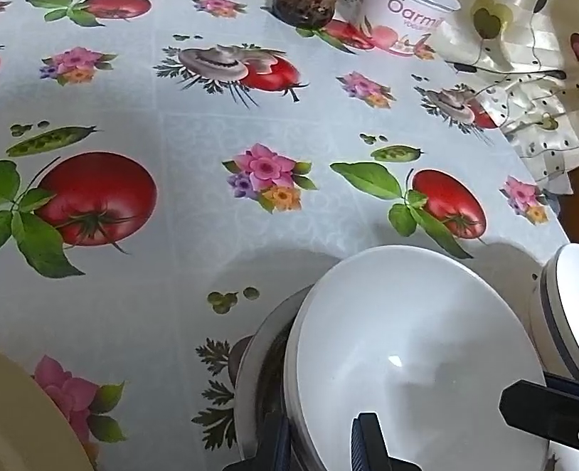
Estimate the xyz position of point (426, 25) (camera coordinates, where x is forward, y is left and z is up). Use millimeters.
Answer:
(434, -145, 240)

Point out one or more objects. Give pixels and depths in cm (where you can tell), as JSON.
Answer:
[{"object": "steel bowl", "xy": [263, 394]}, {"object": "white bowl", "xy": [412, 380], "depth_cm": 17.6}, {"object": "yogurt tub", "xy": [405, 10], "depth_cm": 41.6}, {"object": "floral tablecloth", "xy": [178, 124], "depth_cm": 27.6}]

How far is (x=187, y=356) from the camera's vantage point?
0.186 m

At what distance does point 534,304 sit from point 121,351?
8.90 inches

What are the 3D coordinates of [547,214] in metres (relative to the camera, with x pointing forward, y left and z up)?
(0.360, -0.239, 0.029)

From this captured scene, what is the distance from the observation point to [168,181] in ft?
0.798

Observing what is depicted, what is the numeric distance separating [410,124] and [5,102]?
1.063ft

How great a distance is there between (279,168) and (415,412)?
0.170 meters

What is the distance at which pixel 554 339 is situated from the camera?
203mm

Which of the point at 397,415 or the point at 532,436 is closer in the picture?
the point at 532,436

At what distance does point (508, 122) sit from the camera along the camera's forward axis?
588 millimetres

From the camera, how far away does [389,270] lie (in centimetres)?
16.4

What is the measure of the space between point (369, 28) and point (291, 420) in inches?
17.81

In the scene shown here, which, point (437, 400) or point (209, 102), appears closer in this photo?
point (437, 400)

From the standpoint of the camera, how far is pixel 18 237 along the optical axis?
19.3 centimetres

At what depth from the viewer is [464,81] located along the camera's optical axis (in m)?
0.596

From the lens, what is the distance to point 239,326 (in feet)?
0.668

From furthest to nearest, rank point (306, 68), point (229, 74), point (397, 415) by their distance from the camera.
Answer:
point (306, 68)
point (229, 74)
point (397, 415)
